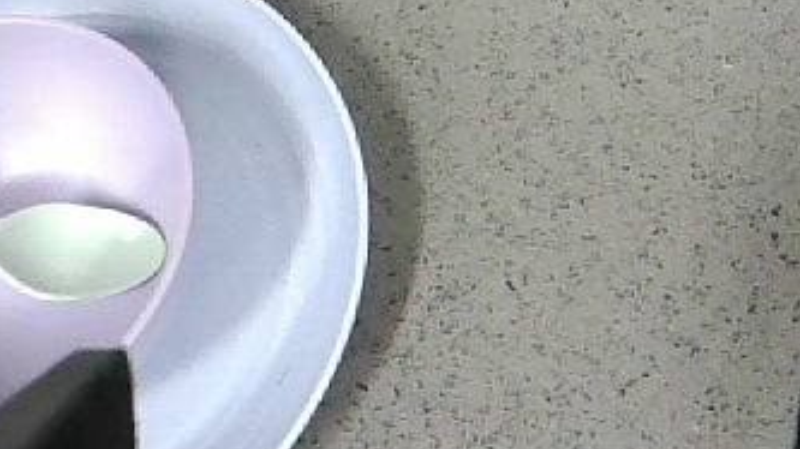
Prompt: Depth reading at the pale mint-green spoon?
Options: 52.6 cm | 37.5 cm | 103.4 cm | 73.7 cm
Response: 37.5 cm

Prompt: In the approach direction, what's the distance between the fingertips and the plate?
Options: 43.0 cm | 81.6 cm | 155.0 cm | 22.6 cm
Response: 22.6 cm

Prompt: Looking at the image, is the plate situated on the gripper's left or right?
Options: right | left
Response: left

